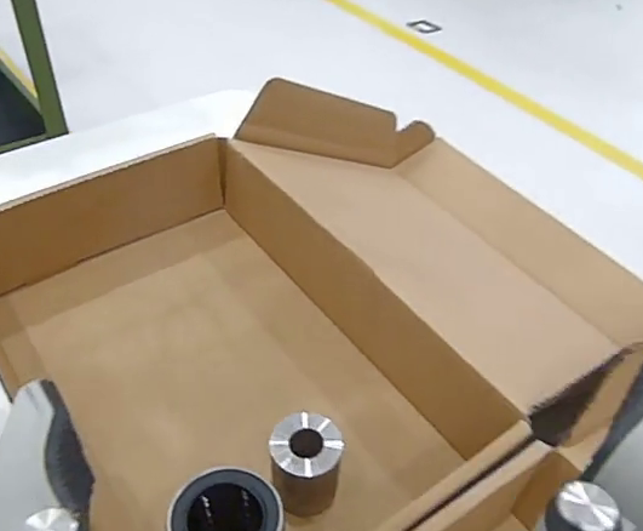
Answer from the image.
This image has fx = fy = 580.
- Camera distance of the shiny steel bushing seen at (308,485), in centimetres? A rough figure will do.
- 28 centimetres, roughly.
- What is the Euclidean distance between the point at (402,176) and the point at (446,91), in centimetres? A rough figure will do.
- 171 centimetres or so.
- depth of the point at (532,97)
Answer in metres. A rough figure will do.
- Approximately 2.23 metres.
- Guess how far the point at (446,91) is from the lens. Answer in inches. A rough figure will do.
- Somewhere near 86 inches.
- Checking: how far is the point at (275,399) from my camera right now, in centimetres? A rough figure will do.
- 37 centimetres, roughly.
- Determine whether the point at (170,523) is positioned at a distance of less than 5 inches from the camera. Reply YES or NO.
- NO
